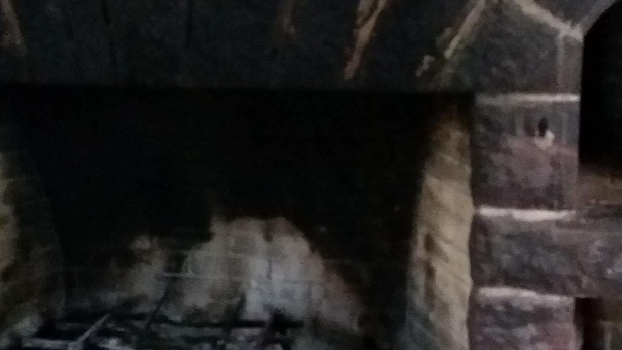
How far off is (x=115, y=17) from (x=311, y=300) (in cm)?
100

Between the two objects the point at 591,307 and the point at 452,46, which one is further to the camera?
the point at 591,307

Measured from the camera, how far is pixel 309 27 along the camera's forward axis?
6.98 ft

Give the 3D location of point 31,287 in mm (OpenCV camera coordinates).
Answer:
(-761, 306, 2936)

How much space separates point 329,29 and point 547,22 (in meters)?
0.42

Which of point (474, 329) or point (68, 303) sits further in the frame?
point (68, 303)

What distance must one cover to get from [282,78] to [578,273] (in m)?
0.72

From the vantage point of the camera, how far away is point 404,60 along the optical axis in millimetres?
2106

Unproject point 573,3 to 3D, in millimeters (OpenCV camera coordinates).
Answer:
(497, -324, 2019)

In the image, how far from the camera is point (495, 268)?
2172 mm

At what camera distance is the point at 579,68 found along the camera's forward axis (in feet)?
6.81

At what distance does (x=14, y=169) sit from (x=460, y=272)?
4.15 feet

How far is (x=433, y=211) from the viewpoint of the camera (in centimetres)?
252

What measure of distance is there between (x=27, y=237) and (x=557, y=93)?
1.54 m

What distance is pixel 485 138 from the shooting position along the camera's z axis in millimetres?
2118

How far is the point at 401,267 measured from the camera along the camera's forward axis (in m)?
2.74

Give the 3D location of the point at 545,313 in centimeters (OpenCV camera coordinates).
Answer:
(48, 28, 218)

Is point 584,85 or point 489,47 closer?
point 489,47

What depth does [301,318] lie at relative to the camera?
2.86 metres

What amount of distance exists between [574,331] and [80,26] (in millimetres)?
1213

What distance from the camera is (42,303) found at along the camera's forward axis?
9.74ft
